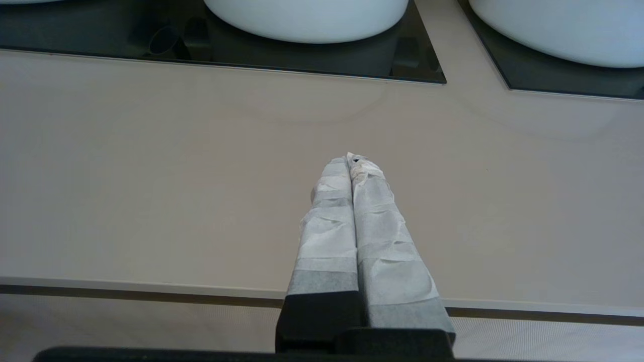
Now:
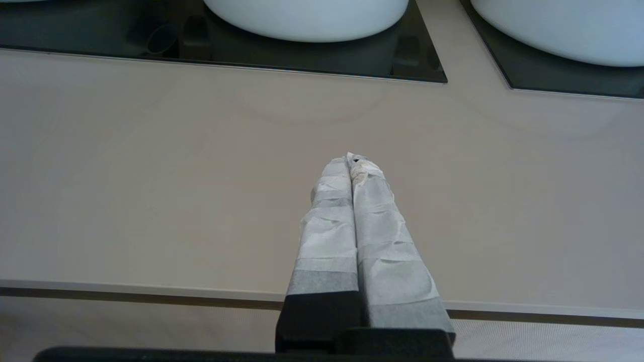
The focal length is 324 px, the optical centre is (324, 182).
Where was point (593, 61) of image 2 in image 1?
[591, 62]
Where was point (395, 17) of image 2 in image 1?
[395, 18]
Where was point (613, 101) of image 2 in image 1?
[611, 101]
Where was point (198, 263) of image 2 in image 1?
[199, 261]
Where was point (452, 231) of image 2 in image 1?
[451, 230]
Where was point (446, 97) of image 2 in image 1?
[445, 98]
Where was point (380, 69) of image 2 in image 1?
[380, 70]
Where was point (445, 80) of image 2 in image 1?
[443, 81]
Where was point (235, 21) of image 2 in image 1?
[236, 22]
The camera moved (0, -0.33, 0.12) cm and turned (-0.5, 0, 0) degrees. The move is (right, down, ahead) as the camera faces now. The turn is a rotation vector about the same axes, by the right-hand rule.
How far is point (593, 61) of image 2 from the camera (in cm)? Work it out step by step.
In image 1: (591, 62)
Lens distortion: small
Corrected for the turn = (591, 62) rotated by (0.5, 0, 0) degrees = (592, 59)
Shift in y = 59 - 61 = -2 px, too small to triangulate
Depth by eye ~ 42.6 cm
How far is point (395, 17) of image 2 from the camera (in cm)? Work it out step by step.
In image 1: (395, 18)
Lens distortion: small
Corrected for the turn = (395, 18) rotated by (0.5, 0, 0) degrees = (395, 14)
Shift in y = 14 - 17 = -3 px, too small to triangulate
Depth by eye ~ 44.9 cm
